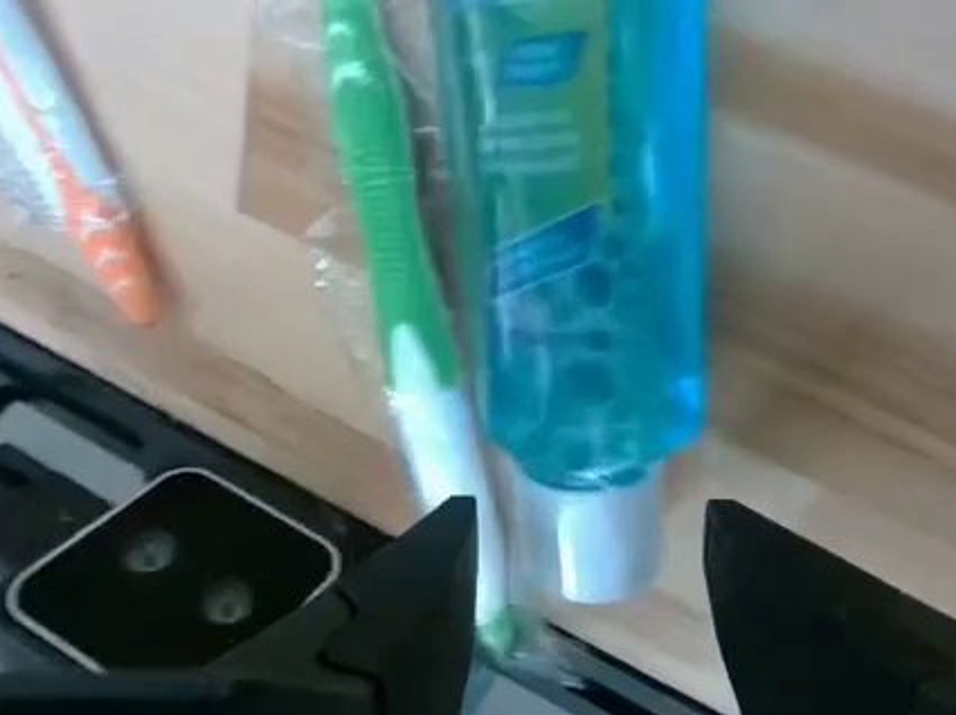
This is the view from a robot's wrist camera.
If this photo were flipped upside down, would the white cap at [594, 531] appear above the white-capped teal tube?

Yes

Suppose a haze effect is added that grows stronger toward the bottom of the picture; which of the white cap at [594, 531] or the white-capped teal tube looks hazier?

The white cap

